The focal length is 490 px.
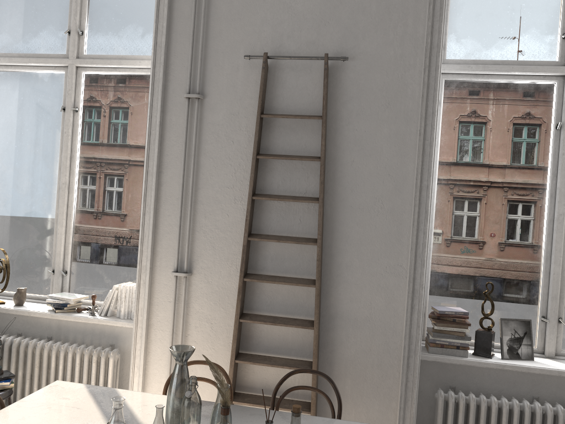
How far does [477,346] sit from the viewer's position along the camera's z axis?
3.22m

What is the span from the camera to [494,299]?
3.38 metres

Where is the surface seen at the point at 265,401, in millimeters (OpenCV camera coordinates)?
(-105, 1157, 3055)

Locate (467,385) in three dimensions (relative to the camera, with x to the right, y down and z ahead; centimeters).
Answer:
(120, 110, 318)

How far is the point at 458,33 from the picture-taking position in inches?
135

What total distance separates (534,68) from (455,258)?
1387 millimetres

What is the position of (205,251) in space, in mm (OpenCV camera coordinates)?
(-503, 230, 3198)

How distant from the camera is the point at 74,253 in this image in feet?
12.8

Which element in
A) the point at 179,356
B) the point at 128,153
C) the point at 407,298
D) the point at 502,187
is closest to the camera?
the point at 179,356

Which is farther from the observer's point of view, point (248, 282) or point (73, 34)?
point (73, 34)

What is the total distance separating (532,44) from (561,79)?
1.02 ft

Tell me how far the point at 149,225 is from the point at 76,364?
1147 mm

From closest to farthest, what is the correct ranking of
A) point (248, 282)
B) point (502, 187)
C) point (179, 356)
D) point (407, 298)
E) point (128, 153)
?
1. point (179, 356)
2. point (407, 298)
3. point (248, 282)
4. point (502, 187)
5. point (128, 153)

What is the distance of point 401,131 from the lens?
9.82ft

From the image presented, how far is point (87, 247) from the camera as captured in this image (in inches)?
153

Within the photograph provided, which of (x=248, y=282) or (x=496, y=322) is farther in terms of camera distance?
(x=496, y=322)

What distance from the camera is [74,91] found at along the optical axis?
12.7ft

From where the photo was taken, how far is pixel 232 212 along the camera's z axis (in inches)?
125

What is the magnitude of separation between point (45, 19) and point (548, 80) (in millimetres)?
3836

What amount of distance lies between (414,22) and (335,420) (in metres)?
2.33

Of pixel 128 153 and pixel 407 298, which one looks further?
pixel 128 153

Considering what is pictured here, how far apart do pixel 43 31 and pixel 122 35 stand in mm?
685

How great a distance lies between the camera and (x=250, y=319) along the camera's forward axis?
305cm
